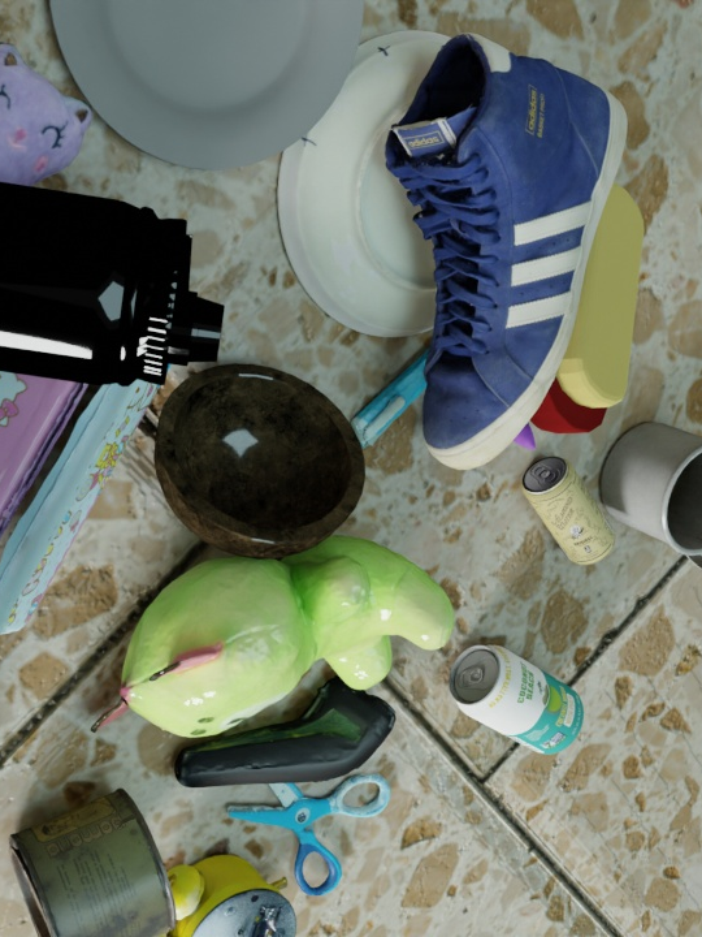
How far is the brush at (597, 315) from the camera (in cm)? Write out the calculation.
Opposite edges: (630, 194), (549, 432)
Actual size across the view ≈ 15.8 cm
Size in pixels = √((630 - 549)² + (432 - 194)²) = 251 px
Focal length ≈ 1190 px
Depth = focal length · actual size / size in pixels = 1190 · 15.8 / 251 = 74.9 cm
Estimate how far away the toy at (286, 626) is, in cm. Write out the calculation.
Opposite edges: (96, 722), (455, 614)
Actual size across the view ≈ 22.5 cm
Size in pixels = √((455 - 96)² + (722 - 614)²) = 375 px
Depth = focal length · actual size / size in pixels = 1190 · 22.5 / 375 = 71.4 cm
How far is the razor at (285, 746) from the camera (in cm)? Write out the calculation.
Opposite edges: (187, 786), (379, 697)
Actual size across the view ≈ 14.0 cm
Size in pixels = √((379 - 187)² + (786 - 697)²) = 212 px
Depth = focal length · actual size / size in pixels = 1190 · 14.0 / 212 = 78.6 cm
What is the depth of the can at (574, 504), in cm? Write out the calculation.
Opposite edges: (534, 461), (602, 559)
Actual size across the view ≈ 8.4 cm
Size in pixels = √((602 - 534)² + (559 - 461)²) = 119 px
Depth = focal length · actual size / size in pixels = 1190 · 8.4 / 119 = 84.0 cm
